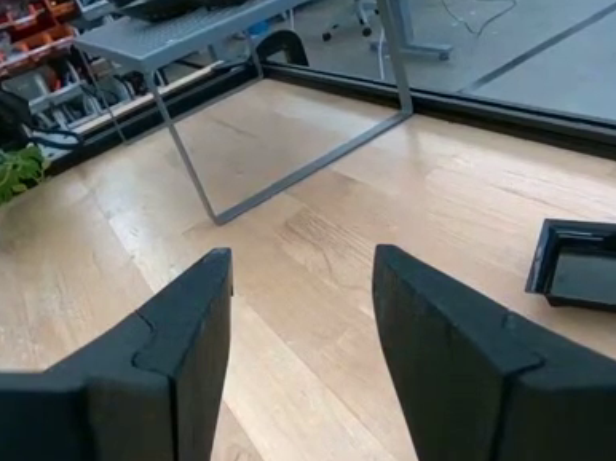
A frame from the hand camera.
the small square black plate at (608, 265) forward offset from the gripper tips along the gripper's pointing direction	13.8 cm
EE-frame vertical error the small square black plate at (608, 265)	down by 8.1 cm
left/right shift for the small square black plate at (608, 265)	right by 17.7 cm
